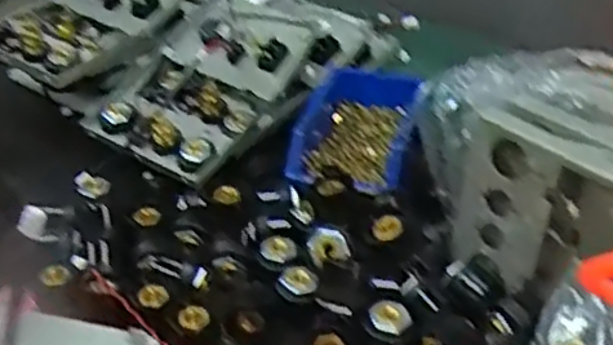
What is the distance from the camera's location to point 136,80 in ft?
2.775

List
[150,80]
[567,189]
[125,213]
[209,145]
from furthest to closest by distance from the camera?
1. [150,80]
2. [209,145]
3. [125,213]
4. [567,189]

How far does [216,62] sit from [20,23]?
228mm

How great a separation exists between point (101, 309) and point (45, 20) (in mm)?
450

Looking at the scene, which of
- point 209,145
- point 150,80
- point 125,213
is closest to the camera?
point 125,213

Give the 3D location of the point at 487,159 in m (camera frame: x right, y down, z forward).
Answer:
(0.130, -0.009, 0.588)

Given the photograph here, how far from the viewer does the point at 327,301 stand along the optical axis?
574 mm

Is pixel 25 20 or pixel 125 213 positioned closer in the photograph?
pixel 125 213

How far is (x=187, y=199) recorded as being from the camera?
69.7 cm

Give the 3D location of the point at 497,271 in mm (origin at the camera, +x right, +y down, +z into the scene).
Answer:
(149, 79, 635)

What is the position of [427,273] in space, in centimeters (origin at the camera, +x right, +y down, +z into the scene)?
(9.2, 7.8, 61.4)

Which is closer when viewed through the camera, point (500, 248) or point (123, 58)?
point (500, 248)

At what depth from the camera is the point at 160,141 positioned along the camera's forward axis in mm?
771

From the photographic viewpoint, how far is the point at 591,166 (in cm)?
53.0

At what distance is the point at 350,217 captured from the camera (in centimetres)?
64.5

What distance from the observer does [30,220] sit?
38.3cm

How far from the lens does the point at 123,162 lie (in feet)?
2.538

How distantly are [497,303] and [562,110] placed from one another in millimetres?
149

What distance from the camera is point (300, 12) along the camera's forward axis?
36.46 inches

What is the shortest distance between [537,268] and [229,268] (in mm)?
231

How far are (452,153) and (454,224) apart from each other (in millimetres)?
57

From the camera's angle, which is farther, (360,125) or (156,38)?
(156,38)

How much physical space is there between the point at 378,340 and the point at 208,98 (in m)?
0.361
